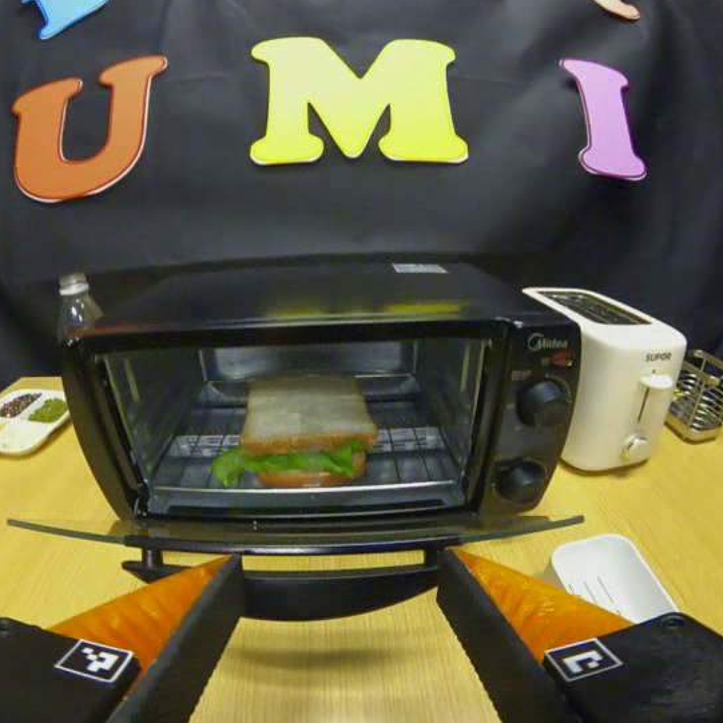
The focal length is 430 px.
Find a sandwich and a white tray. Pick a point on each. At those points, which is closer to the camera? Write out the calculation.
Sandwich: pixel (306, 439), depth ≈ 29.3 cm
White tray: pixel (22, 435), depth ≈ 39.6 cm
Comparison: 29.3 < 39.6
Closer: sandwich
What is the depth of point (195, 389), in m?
0.40
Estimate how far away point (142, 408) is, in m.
0.28
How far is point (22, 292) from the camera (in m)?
0.56
